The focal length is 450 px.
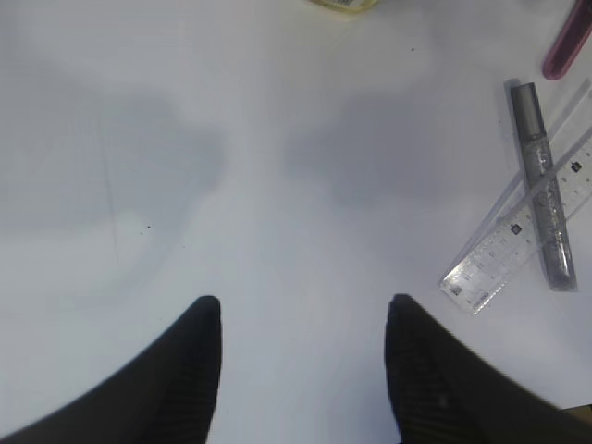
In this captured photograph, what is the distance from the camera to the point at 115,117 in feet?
0.729

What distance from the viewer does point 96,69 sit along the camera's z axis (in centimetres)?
21.9

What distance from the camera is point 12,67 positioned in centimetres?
21.1

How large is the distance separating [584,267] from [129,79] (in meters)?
0.287

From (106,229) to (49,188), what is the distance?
0.032 meters

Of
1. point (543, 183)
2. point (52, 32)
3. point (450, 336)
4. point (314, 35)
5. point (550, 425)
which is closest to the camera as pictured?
point (550, 425)

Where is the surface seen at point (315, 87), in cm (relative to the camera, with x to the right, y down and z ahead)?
(1.1, -6.4, 24.3)

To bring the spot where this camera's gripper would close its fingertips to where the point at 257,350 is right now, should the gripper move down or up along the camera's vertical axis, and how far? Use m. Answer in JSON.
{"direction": "down", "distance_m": 0.041}

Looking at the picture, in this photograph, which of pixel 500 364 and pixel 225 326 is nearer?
pixel 225 326

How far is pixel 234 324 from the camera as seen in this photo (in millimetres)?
240

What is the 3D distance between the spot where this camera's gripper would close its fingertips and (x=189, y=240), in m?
0.128

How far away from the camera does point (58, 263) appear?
8.69 inches

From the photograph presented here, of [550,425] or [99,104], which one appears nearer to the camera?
[550,425]

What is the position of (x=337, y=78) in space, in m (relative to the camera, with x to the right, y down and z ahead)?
(0.022, -0.069, 0.245)

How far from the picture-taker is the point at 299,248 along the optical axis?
24.6 cm

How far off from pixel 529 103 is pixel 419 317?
0.669 ft

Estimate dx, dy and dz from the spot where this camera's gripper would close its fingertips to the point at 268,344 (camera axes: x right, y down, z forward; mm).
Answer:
(-17, 39, 125)

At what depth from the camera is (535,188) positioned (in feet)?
0.875

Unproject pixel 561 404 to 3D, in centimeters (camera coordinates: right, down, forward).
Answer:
(16.9, 12.5, 29.1)

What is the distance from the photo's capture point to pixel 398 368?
4.22 inches

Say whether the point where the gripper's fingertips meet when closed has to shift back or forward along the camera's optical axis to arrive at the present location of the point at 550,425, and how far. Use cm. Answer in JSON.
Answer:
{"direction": "back", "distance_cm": 5.5}

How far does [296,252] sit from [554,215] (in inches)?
5.99

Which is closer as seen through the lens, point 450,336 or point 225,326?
point 450,336

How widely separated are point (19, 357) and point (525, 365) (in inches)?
11.09

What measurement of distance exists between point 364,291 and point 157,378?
18.7 centimetres

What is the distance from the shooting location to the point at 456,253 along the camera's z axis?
266 millimetres

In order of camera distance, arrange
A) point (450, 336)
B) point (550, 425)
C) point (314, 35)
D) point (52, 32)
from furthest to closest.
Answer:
point (314, 35) → point (52, 32) → point (450, 336) → point (550, 425)
